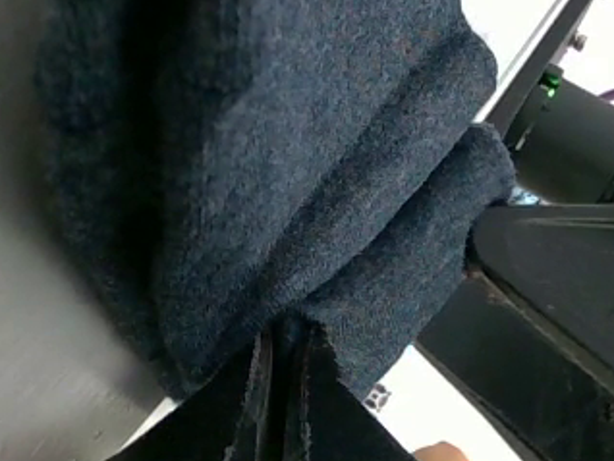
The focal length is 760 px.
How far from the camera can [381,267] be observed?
14.9 centimetres

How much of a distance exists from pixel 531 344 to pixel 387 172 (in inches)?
3.84

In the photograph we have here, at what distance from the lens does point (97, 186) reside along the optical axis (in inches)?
2.76

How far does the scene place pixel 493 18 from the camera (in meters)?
0.237

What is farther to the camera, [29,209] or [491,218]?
[491,218]

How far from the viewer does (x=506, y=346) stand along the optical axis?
0.680ft

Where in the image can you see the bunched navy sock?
(284,70)

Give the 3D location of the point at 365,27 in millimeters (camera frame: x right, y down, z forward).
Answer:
(8, -29, 107)

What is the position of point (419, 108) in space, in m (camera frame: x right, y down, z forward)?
(0.021, -0.022, 0.138)

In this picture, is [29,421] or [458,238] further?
[458,238]

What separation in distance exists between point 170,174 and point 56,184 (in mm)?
15

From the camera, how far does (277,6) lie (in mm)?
73

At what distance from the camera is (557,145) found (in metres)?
0.389

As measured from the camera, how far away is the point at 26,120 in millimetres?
60

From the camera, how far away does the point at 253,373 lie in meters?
0.112

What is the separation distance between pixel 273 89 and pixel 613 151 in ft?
1.109

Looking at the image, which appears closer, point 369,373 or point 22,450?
point 22,450
